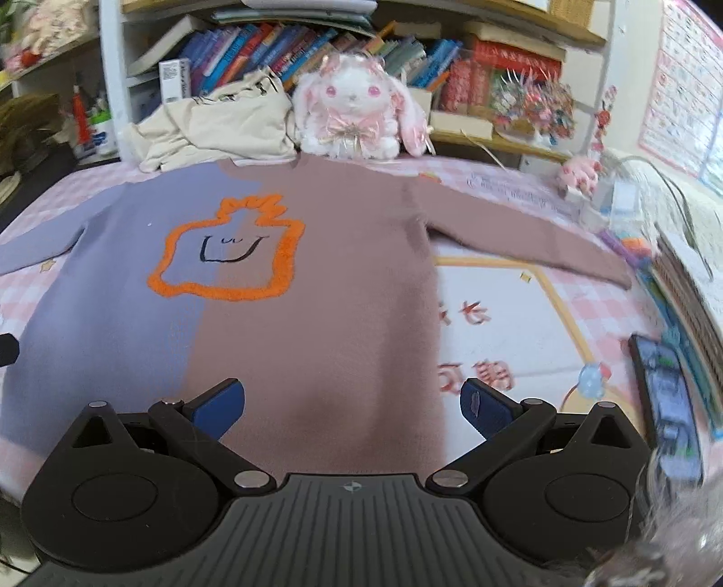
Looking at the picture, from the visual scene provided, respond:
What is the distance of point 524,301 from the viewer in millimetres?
276

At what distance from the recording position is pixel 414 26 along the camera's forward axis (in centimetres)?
48.2

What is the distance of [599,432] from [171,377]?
0.728ft

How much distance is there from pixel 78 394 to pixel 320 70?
19.81 inches

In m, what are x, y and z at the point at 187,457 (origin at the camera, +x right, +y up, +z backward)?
(-0.036, -0.035, -0.063)

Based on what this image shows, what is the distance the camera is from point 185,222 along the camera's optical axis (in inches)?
12.95

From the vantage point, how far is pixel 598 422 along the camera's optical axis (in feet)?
0.22

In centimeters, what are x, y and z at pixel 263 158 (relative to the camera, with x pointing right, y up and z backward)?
(-13.5, 22.4, -48.5)

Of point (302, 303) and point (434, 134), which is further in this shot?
point (434, 134)

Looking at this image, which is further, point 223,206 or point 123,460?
point 223,206

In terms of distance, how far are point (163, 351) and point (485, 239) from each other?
0.32 meters

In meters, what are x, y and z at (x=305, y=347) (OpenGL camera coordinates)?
(-0.029, -0.031, -0.222)

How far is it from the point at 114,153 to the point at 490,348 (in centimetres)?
79.7

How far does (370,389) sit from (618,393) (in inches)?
8.22

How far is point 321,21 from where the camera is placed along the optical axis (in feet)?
1.35

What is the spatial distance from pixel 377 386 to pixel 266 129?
451 millimetres

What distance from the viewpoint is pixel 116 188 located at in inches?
14.73

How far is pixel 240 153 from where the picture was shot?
0.48m

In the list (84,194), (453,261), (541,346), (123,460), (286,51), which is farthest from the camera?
(286,51)

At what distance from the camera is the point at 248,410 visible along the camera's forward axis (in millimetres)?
184

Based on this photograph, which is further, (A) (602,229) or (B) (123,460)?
(A) (602,229)

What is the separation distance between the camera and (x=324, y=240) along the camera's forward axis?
31.2 centimetres

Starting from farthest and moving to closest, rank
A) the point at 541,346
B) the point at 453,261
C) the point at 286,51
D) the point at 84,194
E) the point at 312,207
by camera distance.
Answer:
the point at 286,51 → the point at 84,194 → the point at 312,207 → the point at 453,261 → the point at 541,346
